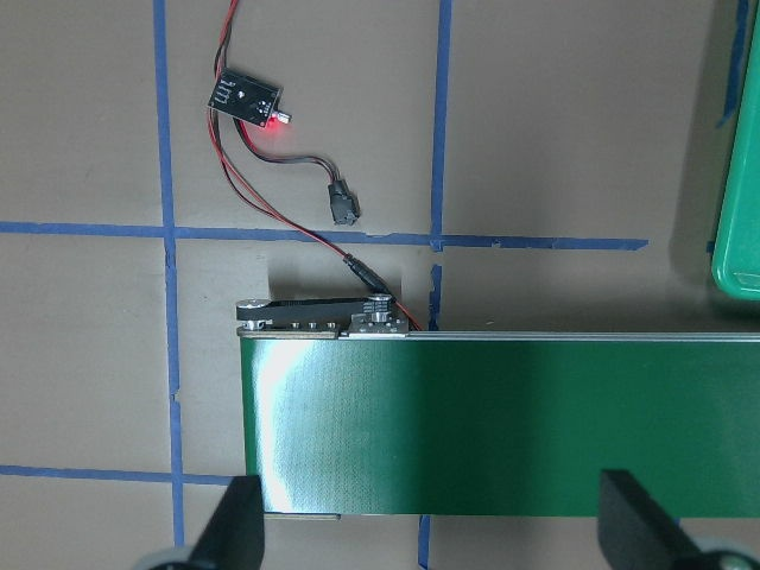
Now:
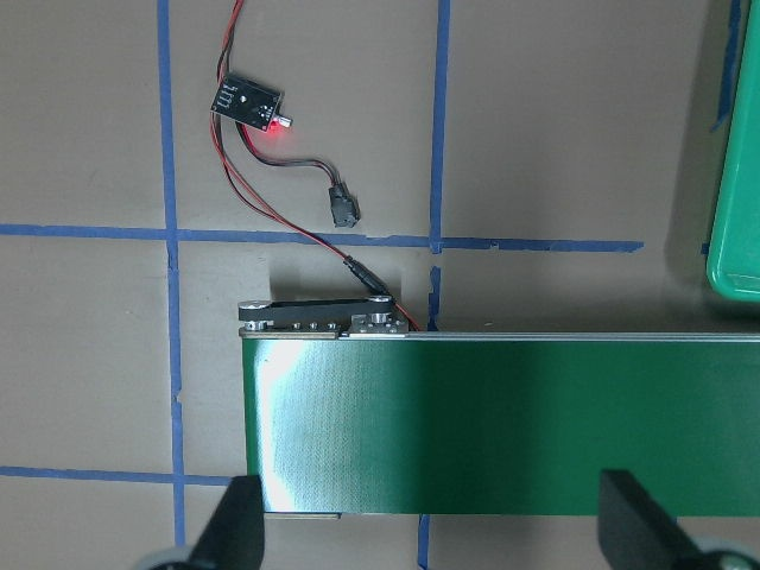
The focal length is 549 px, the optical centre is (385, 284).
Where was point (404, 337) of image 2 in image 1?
[404, 337]
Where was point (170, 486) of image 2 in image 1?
[169, 485]
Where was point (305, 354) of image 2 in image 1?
[304, 354]
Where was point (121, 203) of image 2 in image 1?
[118, 200]
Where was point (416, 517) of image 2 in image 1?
[416, 517]
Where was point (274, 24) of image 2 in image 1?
[273, 18]
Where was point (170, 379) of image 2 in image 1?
[168, 378]
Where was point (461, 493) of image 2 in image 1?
[462, 494]
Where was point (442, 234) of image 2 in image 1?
[443, 232]
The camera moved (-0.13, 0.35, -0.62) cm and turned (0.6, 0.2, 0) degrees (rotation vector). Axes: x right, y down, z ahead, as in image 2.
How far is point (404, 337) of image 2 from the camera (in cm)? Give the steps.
In image 1: (404, 337)
Lens distortion: small
With the camera's turn undone = (404, 337) rotated by (-0.6, -0.2, 0) degrees = (402, 343)
Shift in y = 343 - 337 = 6 px, too small to triangulate
Depth by eye ≈ 43.9 cm
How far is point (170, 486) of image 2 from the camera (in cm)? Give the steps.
In image 1: (169, 485)
Lens distortion: small
With the camera's turn undone = (169, 485) rotated by (-0.6, -0.2, 0) degrees = (166, 492)
Shift in y = 492 - 486 = 6 px, too small to triangulate
Depth by eye ≈ 53.8 cm
